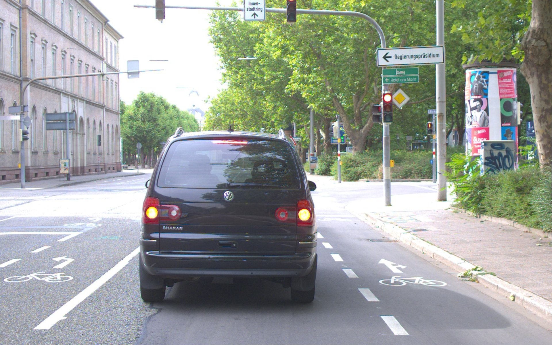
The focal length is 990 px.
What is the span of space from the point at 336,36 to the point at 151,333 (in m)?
51.7

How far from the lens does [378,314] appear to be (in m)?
9.45

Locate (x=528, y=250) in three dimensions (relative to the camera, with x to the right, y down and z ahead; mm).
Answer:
(3708, 1178, 14375)

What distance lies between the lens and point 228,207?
9083 mm

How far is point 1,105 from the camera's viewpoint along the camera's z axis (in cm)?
5068

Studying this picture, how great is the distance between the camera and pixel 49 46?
61286mm

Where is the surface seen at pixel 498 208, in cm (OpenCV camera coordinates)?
(448, 78, 1968)

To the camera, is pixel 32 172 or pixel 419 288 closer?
pixel 419 288

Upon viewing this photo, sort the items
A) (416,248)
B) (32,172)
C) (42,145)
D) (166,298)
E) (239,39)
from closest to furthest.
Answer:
(166,298), (416,248), (32,172), (42,145), (239,39)

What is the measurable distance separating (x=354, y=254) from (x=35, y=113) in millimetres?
44806

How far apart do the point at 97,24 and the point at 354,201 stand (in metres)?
53.3

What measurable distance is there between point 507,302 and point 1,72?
44.1 m

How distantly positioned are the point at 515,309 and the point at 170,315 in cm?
342

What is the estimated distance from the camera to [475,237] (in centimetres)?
1687

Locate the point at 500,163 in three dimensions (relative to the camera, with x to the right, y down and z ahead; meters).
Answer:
(5.44, -0.13, 23.71)

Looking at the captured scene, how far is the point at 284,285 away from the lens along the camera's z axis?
394 inches

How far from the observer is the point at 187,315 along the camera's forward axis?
926 centimetres

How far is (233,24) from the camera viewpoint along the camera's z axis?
71811 mm

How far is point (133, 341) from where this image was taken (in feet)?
26.1

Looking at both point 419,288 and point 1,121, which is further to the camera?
point 1,121

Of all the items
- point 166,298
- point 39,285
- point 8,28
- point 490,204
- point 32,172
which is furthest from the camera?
point 8,28

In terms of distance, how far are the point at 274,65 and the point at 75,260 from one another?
2218 inches
